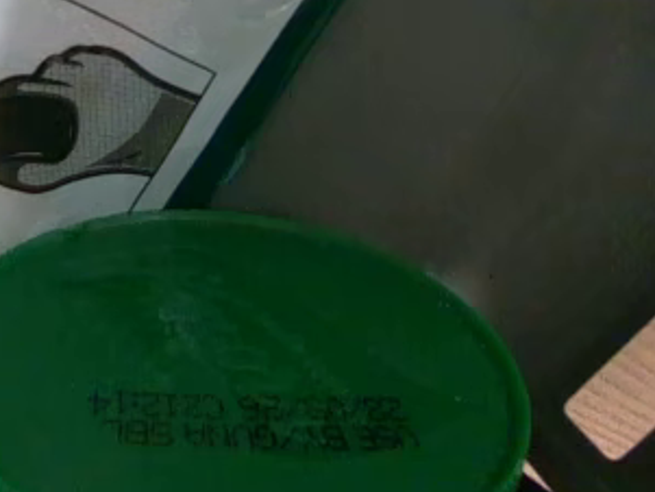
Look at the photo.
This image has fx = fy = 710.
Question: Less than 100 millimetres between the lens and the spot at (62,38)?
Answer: yep

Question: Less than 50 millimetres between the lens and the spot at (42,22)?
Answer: nope

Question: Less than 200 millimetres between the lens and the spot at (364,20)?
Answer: yep

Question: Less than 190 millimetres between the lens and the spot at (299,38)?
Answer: yep

